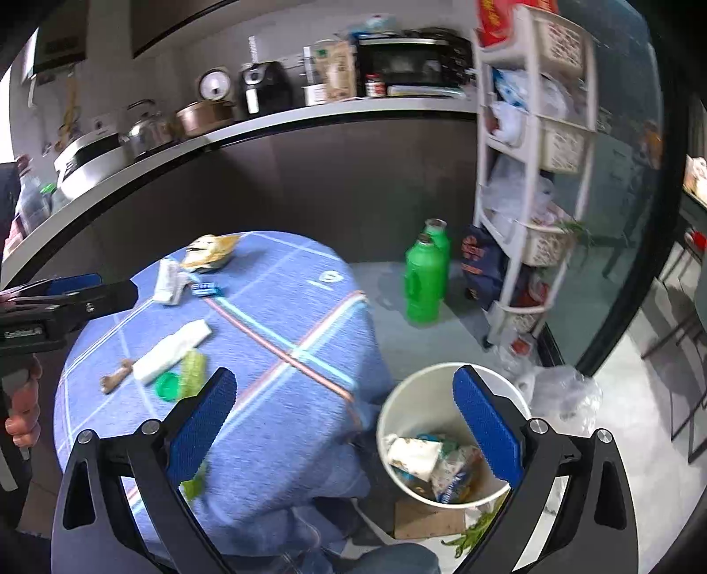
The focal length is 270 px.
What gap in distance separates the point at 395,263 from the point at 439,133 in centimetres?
65.4

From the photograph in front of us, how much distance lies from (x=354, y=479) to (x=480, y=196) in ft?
2.976

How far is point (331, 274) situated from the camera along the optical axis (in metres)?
0.372

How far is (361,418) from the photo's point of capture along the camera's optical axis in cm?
26.5

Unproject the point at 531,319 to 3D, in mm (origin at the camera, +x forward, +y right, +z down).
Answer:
(758, 626, 74)

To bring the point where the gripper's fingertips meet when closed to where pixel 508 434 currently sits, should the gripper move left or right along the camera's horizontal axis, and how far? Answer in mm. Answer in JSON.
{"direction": "right", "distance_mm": 46}

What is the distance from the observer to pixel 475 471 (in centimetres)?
35.0

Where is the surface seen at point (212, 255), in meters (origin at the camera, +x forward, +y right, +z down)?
(0.391, -0.210, -0.066)

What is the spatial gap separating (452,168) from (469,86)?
38.7 cm

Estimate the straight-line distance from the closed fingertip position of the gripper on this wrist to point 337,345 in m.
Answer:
0.146

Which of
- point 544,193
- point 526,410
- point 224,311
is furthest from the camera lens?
point 544,193

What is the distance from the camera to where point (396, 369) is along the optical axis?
0.896 meters

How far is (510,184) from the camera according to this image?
69.8 cm

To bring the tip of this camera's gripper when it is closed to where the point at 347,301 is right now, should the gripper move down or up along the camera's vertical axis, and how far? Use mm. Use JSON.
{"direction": "up", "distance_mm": 31}

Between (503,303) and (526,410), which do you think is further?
(503,303)

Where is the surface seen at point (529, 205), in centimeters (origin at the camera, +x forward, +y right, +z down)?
(52.7, 45.2, -22.3)

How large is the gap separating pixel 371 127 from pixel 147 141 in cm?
101.5

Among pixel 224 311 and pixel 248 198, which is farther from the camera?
pixel 248 198

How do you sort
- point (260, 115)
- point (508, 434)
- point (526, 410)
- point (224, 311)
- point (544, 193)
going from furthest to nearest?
point (260, 115) > point (544, 193) > point (224, 311) > point (526, 410) > point (508, 434)

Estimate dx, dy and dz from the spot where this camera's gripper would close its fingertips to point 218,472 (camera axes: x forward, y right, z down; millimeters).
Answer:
(48, -110, 113)

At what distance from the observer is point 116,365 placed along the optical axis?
28.3 centimetres

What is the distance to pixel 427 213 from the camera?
110.9 centimetres

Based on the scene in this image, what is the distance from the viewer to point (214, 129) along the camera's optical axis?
100.0 cm

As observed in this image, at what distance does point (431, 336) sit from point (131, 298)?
972 millimetres

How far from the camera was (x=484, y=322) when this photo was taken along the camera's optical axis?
3.211 ft

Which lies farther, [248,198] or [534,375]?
[248,198]

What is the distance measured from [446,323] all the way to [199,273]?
34.74 inches
